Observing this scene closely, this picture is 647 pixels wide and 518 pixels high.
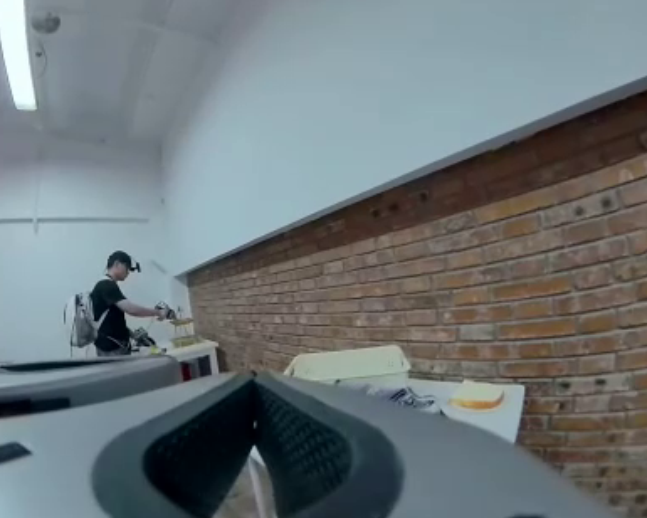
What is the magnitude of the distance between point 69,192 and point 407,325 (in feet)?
10.079

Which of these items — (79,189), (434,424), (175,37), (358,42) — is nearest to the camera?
(434,424)

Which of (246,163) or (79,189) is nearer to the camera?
(246,163)

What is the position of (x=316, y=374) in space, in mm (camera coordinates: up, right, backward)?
(-417, -13, -886)

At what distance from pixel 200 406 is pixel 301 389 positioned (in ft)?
0.138

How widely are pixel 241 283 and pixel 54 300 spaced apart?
1.897 m

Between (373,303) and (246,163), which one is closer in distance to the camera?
(373,303)

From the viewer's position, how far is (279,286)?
141.1 centimetres

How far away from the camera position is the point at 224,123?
143.2 cm

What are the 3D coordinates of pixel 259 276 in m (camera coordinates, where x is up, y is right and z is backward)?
(-0.112, -0.392, -1.530)

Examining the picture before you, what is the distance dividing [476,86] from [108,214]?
298.3cm

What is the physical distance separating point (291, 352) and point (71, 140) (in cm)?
310.0

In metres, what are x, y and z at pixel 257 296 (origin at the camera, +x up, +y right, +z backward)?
(-0.244, -0.410, -1.559)

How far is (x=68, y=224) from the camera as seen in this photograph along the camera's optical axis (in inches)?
66.09

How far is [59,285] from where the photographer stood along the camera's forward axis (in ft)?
5.130

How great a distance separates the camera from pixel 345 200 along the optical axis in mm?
920

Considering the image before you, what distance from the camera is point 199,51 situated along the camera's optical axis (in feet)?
4.825

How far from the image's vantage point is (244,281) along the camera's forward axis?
1663 mm

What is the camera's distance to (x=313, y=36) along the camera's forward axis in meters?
0.886

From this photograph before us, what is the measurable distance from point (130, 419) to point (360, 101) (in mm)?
981

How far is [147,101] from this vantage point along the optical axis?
1.773 meters

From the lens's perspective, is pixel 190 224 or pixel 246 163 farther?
pixel 190 224

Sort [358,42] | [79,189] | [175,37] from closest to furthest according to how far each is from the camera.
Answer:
1. [358,42]
2. [175,37]
3. [79,189]
